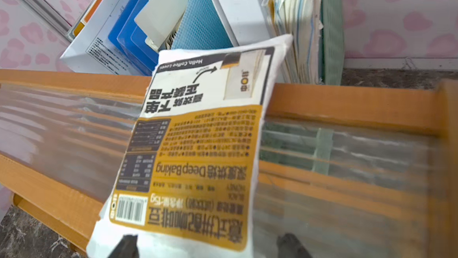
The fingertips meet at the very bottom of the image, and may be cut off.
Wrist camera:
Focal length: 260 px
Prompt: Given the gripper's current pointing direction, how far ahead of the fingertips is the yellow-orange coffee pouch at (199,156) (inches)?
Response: 1.4 inches

